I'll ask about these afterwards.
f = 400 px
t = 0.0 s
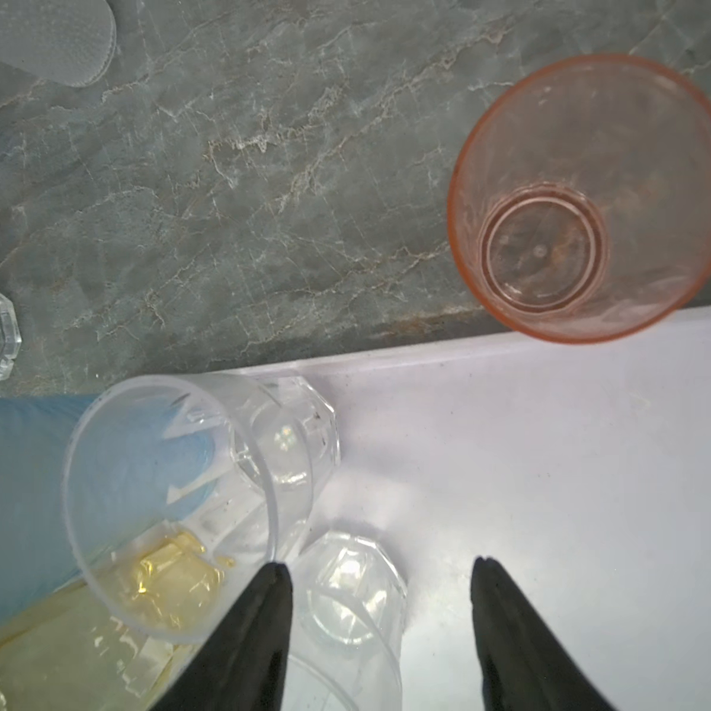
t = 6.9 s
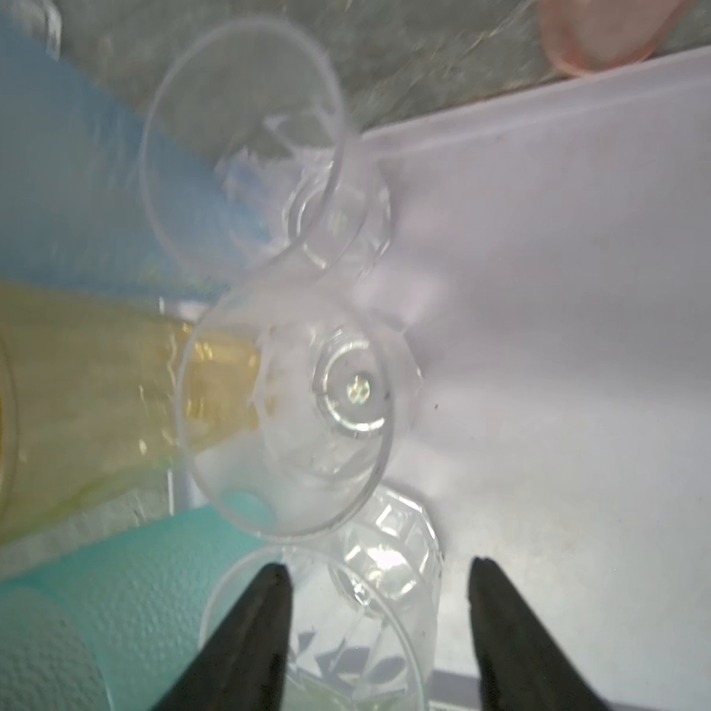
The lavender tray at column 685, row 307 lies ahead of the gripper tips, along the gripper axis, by 3.9 in.
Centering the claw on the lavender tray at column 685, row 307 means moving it 5.3 in right and 1.0 in up.
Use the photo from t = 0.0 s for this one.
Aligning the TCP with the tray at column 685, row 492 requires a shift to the right.
